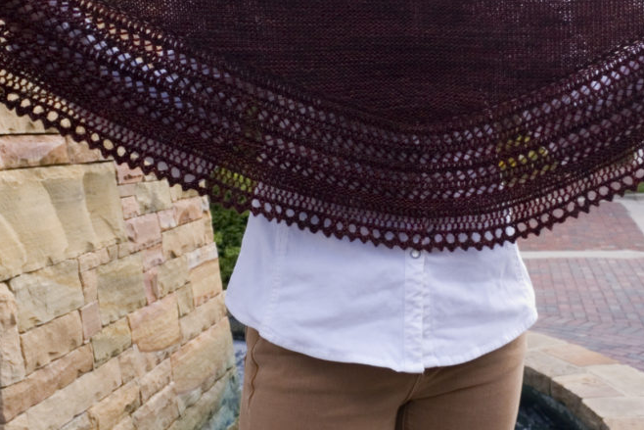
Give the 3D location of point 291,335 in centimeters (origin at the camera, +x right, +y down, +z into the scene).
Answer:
(-4, 17, 107)

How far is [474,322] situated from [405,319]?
117mm

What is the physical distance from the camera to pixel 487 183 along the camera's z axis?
122cm

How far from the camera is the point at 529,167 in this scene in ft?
4.10

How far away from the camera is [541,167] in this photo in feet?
4.10

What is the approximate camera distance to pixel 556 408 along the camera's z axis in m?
3.50

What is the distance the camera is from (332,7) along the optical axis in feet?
3.97

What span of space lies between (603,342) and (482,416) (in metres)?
4.14

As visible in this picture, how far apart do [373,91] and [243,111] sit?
0.70 ft

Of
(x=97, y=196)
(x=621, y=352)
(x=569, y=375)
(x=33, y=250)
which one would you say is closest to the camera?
(x=33, y=250)

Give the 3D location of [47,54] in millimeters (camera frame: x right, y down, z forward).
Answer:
(-452, -266, 1271)

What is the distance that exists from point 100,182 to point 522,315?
192 cm

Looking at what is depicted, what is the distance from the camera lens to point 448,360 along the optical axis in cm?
109

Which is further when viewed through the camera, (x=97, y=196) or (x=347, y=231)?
(x=97, y=196)

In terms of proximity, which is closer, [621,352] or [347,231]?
[347,231]

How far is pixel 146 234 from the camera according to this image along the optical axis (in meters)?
3.09

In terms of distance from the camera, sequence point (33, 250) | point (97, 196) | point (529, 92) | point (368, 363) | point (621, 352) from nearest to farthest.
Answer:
point (368, 363)
point (529, 92)
point (33, 250)
point (97, 196)
point (621, 352)

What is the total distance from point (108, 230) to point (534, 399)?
7.14 feet

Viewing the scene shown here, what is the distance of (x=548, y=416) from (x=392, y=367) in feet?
9.27

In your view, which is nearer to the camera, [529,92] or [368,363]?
[368,363]

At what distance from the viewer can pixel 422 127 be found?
47.3 inches

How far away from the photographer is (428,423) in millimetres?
1160

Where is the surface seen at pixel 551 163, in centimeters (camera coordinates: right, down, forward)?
(38, -9, 125)
